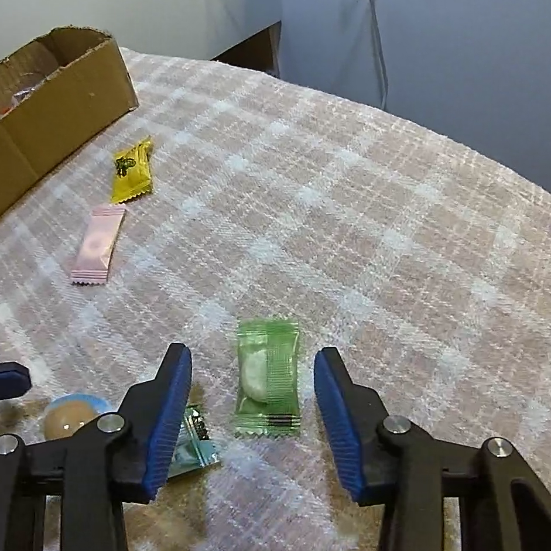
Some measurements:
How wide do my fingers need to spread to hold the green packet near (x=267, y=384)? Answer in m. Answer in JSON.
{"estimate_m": 0.023}
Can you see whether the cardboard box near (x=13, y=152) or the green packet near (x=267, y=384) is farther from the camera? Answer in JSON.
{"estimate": "cardboard box"}
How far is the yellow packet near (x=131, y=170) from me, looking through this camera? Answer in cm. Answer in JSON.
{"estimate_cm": 20.3}
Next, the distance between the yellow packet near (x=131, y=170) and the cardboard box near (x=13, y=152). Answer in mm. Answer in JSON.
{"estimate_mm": 91}
